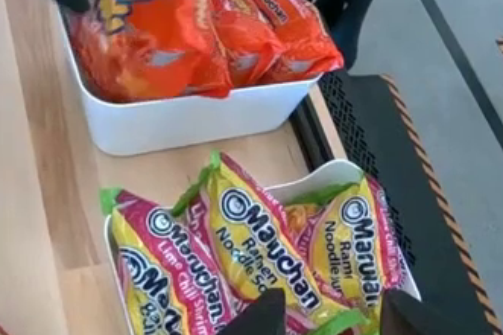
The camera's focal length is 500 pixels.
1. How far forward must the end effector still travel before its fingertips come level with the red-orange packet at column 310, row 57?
About 0.308 m along the axis.
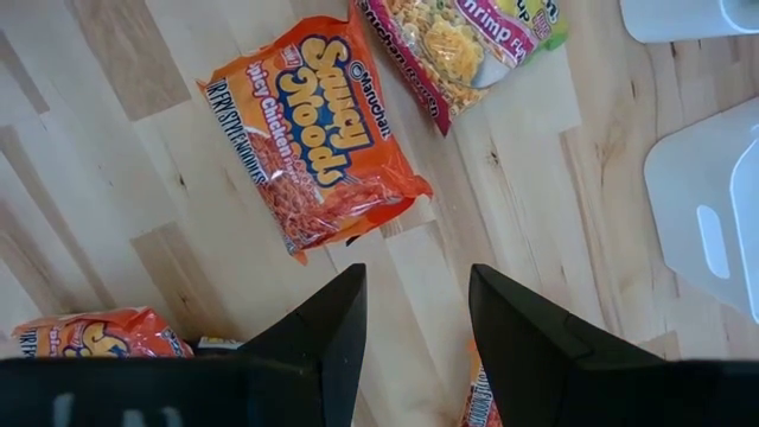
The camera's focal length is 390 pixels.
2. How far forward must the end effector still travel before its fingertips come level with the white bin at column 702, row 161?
About 0.155 m along the axis.
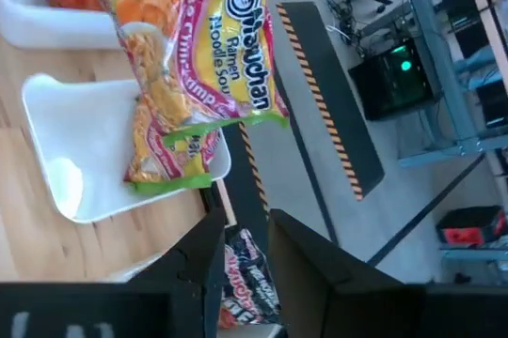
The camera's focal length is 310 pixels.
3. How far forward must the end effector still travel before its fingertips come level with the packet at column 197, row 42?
About 0.120 m along the axis.
